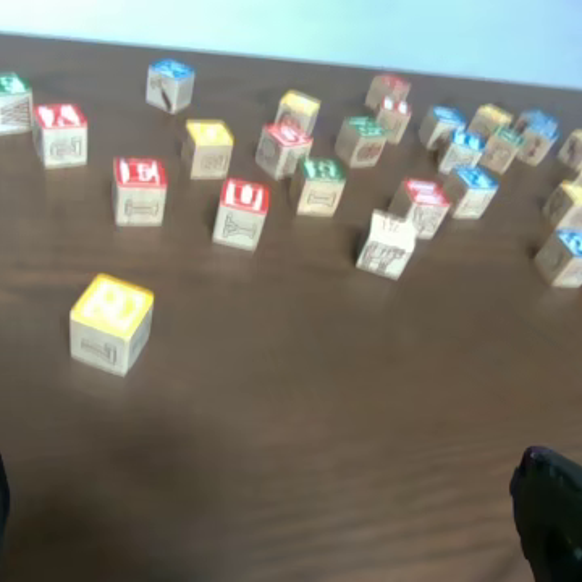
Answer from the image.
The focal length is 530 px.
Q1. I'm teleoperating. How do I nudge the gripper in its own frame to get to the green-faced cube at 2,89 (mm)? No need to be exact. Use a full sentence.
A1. Relative to the gripper's fingertips, the green-faced cube at 2,89 is positioned 176 mm to the left, 39 mm up and 315 mm forward.

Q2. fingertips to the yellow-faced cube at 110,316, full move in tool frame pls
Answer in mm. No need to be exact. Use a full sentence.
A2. Using the gripper's own axes, the move from the fingertips to the yellow-faced cube at 110,316 is 66 mm to the left, 44 mm down and 141 mm forward.

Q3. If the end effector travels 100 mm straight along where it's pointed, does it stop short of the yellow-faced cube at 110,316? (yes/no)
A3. Yes

